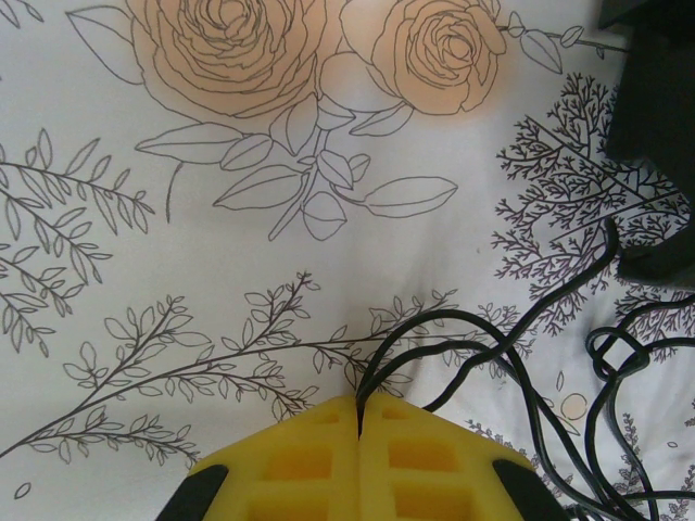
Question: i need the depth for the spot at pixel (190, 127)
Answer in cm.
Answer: 8.0cm.

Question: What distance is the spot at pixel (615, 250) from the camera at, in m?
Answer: 0.099m.

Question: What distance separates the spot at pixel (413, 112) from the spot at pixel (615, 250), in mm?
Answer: 58mm.

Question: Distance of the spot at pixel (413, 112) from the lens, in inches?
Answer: 3.4in.

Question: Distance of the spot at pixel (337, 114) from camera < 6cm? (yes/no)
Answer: No.

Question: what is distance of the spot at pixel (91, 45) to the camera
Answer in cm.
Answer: 7.6cm.

